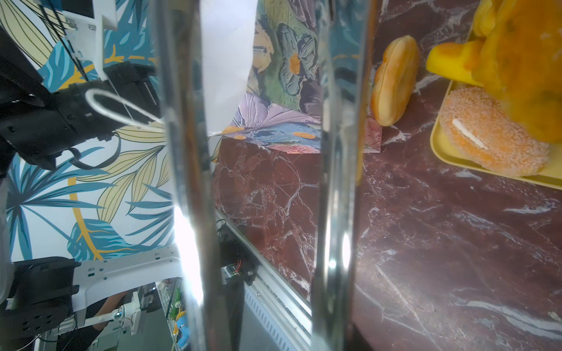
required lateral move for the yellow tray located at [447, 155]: right
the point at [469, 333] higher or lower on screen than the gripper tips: lower
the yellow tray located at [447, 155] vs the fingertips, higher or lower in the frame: higher
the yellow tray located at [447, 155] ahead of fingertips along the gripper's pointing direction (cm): 18.5
